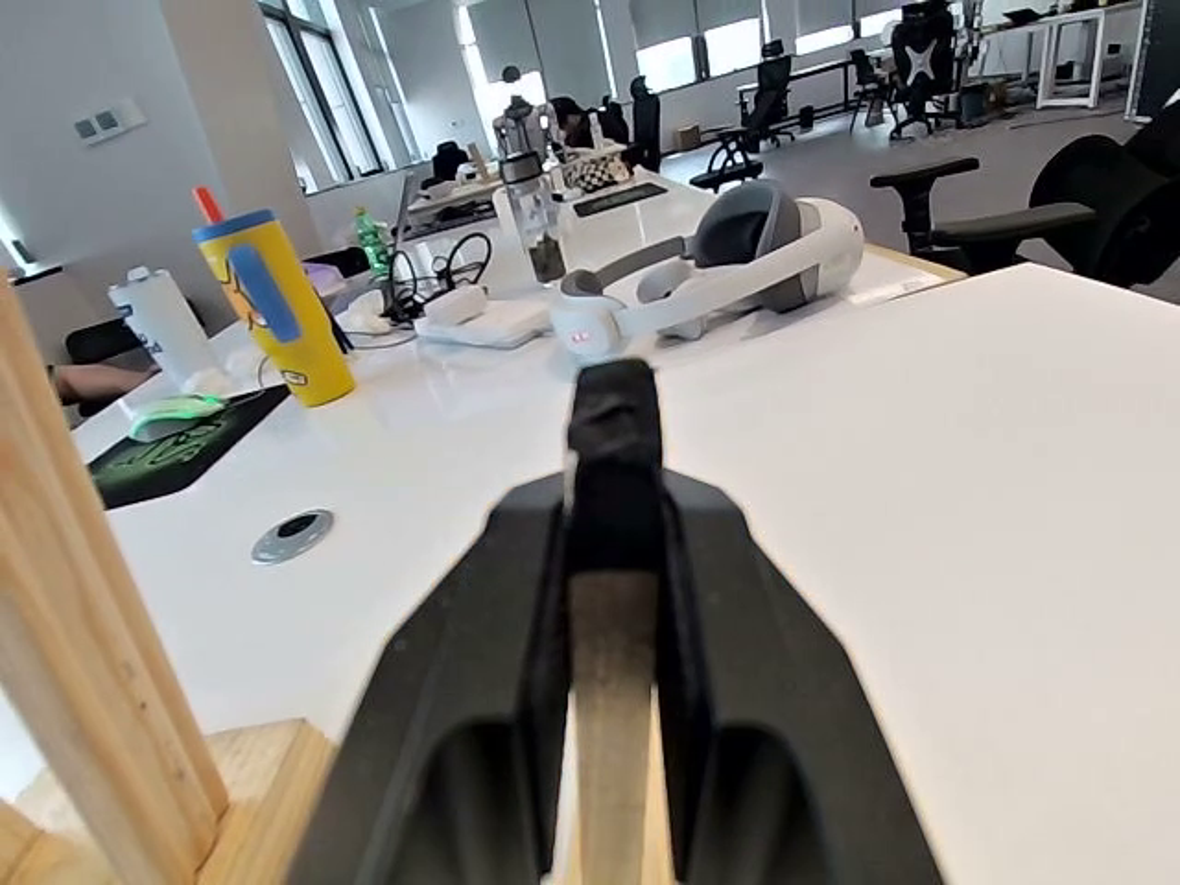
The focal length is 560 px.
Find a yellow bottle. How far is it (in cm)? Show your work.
Location: (247, 249)
Edge pixels: (249, 323), (312, 289)
Size in the image = sqrt((312 - 249)**2 + (323 - 289)**2) = 72 px
Actual size ~ 7.7 cm
Depth = focal length * actual size / size in the image = 560 * 7.7 / 72 = 59.9 cm
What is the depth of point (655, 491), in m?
0.08
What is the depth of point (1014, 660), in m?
0.20
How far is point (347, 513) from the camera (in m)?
0.42
